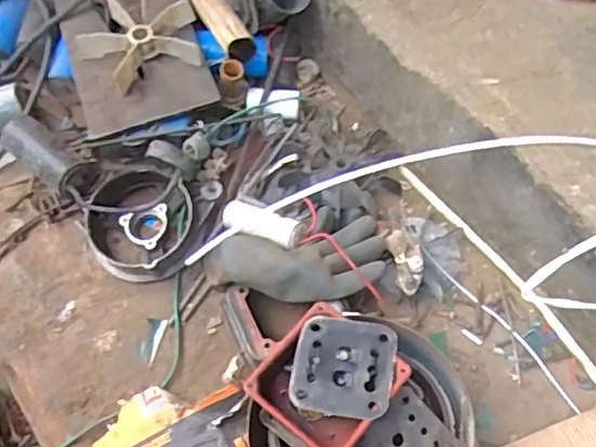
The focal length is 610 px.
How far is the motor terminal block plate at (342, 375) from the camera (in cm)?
52.1
